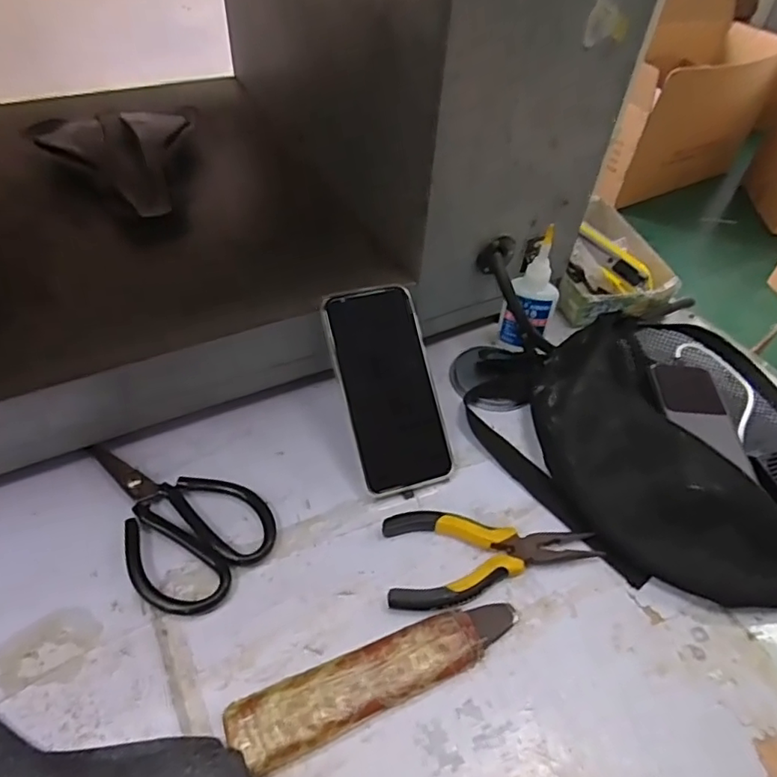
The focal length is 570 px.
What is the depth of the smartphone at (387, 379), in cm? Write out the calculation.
Edges: (361, 290), (412, 490)
Physical size across the view ~ 16.6 cm
Apparent size = sqrt((412 - 361)**2 + (490 - 290)**2) = 206 px
Depth = focal length * physical size / apparent size = 570 * 16.6 / 206 = 45.9 cm
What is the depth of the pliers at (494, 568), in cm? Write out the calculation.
Edges: (382, 523), (603, 557)
Physical size across the view ~ 16.1 cm
Apparent size = sqrt((603 - 382)**2 + (557 - 523)**2) = 224 px
Depth = focal length * physical size / apparent size = 570 * 16.1 / 224 = 41.0 cm
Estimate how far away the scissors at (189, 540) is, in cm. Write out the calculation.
Edges: (90, 448), (271, 551)
Physical size across the view ~ 15.3 cm
Apparent size = sqrt((271 - 90)**2 + (551 - 448)**2) = 208 px
Depth = focal length * physical size / apparent size = 570 * 15.3 / 208 = 41.9 cm
